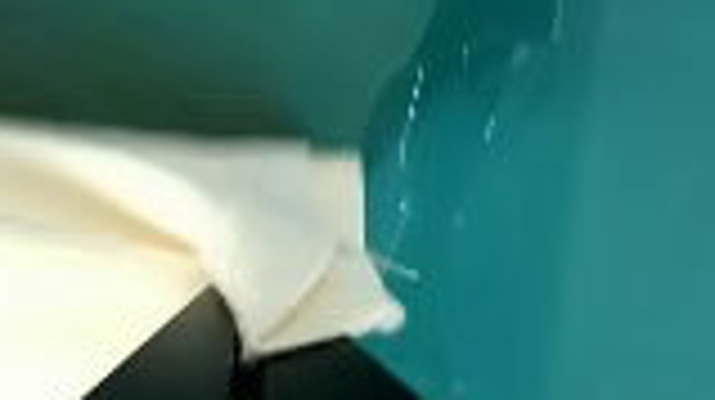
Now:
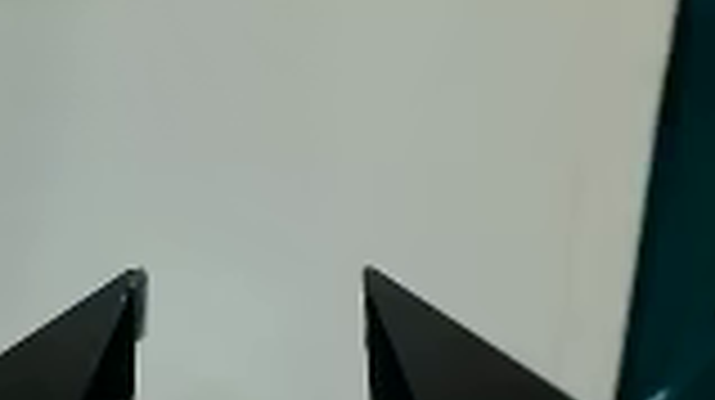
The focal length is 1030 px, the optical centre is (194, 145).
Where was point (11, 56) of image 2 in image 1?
out of view
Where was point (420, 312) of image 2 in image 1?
on the gripper
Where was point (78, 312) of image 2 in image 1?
on the gripper
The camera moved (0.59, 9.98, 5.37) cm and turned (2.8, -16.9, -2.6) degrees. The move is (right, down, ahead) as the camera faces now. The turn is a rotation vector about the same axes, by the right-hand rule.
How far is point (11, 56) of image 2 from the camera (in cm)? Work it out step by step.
Match in image 1: out of view, so can't triangulate
Depth ~ 39.1 cm
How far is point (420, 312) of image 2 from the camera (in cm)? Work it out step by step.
Match in image 1: it moves with the camera, so can't triangulate
Depth ~ 14.8 cm
